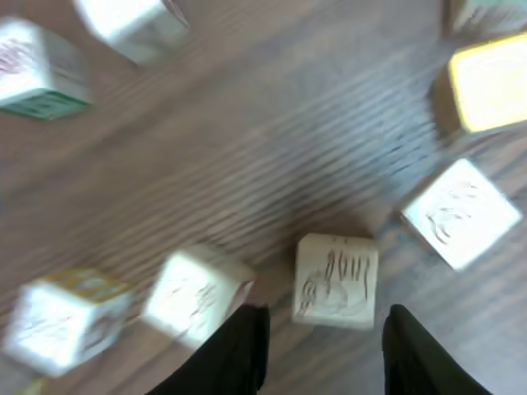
Scanning upward from the bottom edge of the image, which of the numbered cube at (460, 213) or the lettered cube at (141, 26) do you hit first? the numbered cube
If objects were handed over in order from the top of the image to the bottom, which of the numbered cube at (460, 213) or the lettered cube at (141, 26) would be handed over last? the numbered cube
If you listed the objects in the order a Hebrew reader scans a line, which comes first, the numbered cube at (460, 213) or the lettered cube at (141, 26)? the numbered cube
Is a left pan the correct fix for the lettered cube at (141, 26) being off-centre? yes
Turning the photo upside down by flipping it top to bottom, on which side would the numbered cube at (460, 213) appear, left or right? right
